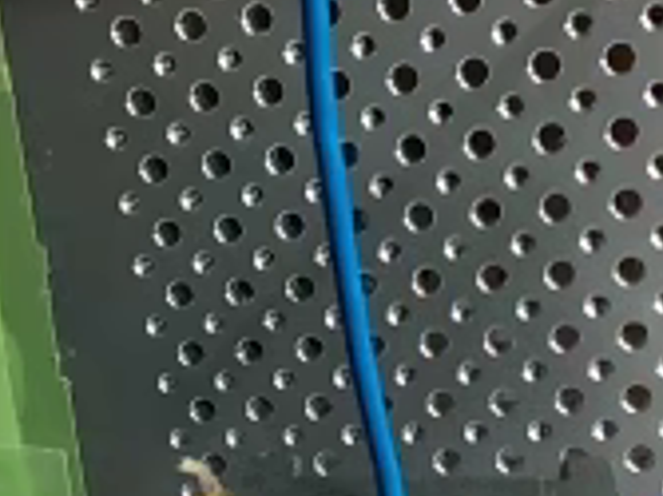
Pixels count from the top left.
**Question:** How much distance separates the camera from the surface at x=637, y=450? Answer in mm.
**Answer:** 360 millimeters

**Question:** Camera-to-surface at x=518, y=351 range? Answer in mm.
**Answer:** 357 millimeters

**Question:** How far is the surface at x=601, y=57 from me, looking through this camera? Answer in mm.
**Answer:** 327 millimeters

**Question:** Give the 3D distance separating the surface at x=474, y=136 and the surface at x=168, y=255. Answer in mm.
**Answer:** 103 millimeters

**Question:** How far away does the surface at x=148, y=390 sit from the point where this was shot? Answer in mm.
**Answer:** 395 millimeters

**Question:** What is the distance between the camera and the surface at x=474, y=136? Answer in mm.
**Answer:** 346 millimeters

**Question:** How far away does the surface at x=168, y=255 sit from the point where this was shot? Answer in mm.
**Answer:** 378 millimeters

